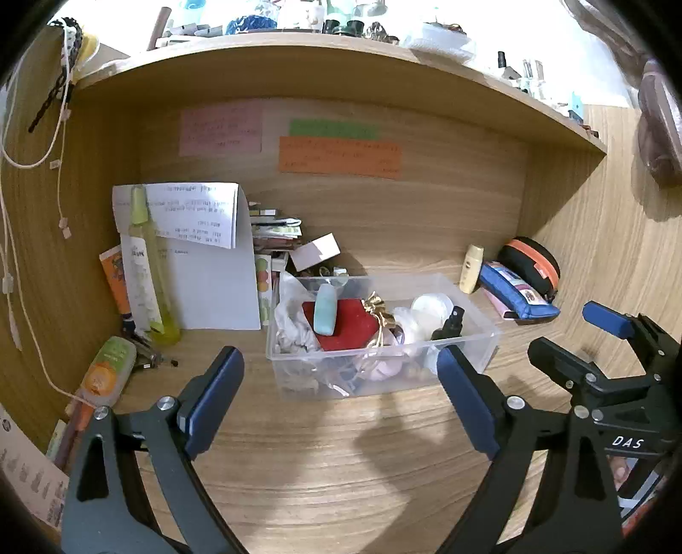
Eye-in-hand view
- Can you measure the surface at (504, 228) to the surface at (184, 308)? Report lengths in centimetres. Tell me briefly.
- Approximately 62.9 cm.
- Is it the case that the surface at (510, 298) is closer to the camera than the surface at (284, 286)?
- no
- Quick sanity check: the surface at (497, 190) more than 90 cm out from the camera?
- no
- How far off is the surface at (184, 308) from whoever took this picture? Report lengths in centimetres. Tell me briefly.
- Depth: 34.4 cm.
- Identify the one closer to the camera: the surface at (504, 228) or the surface at (271, 288). Tell me briefly.
- Pretty sure it's the surface at (271, 288).
